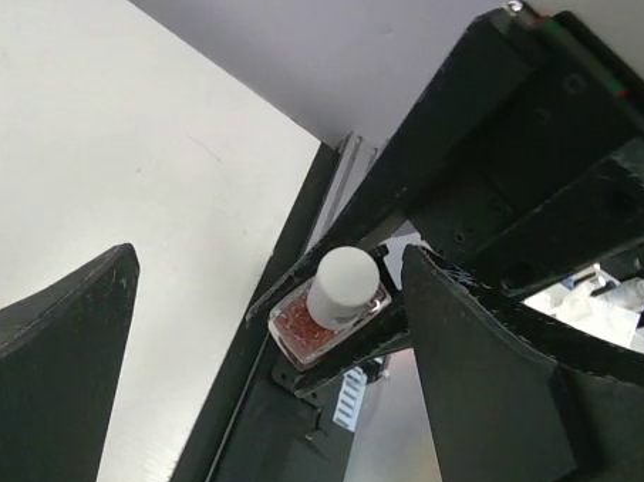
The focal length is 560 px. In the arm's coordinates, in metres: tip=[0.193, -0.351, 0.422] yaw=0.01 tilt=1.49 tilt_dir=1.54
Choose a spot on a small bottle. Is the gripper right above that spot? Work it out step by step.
Small bottle: pixel (333, 303)
Where the gripper would land: (30, 460)
Gap right in the image ≈ 0.017 m
Gap up in the image ≈ -0.012 m, after correcting for the viewing angle (in raw pixels, the point is above the landing spot)
Image right, in the arm's axes = (cos(yaw), sin(yaw)) = (cos(0.01), sin(0.01)) = (1.000, 0.010)
Image up, in the arm's axes = (-sin(yaw), cos(yaw)) = (-0.010, 1.000)
Move = gap right * image right + gap up * image up = 0.017 * (1.000, 0.010) + (-0.012) * (-0.010, 1.000) = (0.017, -0.012) m
Target = tip + move = (0.193, -0.351) + (0.017, -0.012) = (0.210, -0.363) m
Length of the move = sqrt(0.017^2 + (-0.012)^2) = 0.021 m
Lined up (within 0.02 m)? 0.021 >= 0.02, so no
